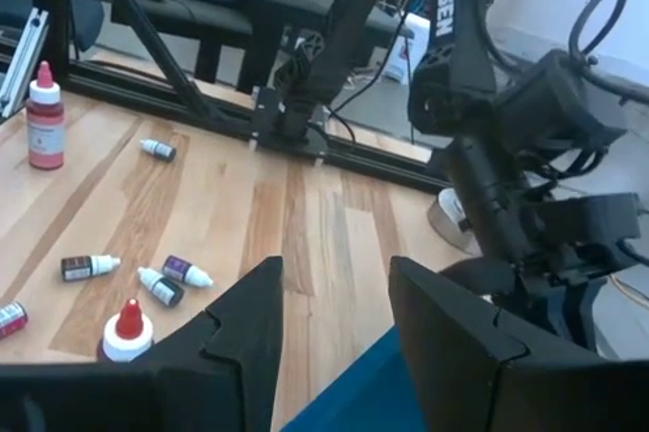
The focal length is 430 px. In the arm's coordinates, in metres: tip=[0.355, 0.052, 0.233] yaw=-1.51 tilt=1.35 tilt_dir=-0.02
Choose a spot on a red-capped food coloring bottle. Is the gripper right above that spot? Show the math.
Red-capped food coloring bottle: at (43, 106)
Spot straight below the gripper: below the picture
Gap right in the picture: about -0.225 m
Gap up in the picture: about 0.331 m
Picture right, in the arm's axes = (cos(yaw), sin(yaw)) = (cos(-1.51), sin(-1.51)) = (0.061, -0.998)
Picture up, in the arm's axes = (-sin(yaw), cos(yaw)) = (0.998, 0.061)
Move = gap right * picture right + gap up * picture up = -0.225 * (0.061, -0.998) + 0.331 * (0.998, 0.061) = (0.317, 0.245) m
Target = tip + move = (0.355, 0.052) + (0.317, 0.245) = (0.672, 0.297) m
Distance to move = sqrt(0.317^2 + 0.245^2) = 0.401 m
Lined up (within 0.02 m)? 0.401 >= 0.02, so no
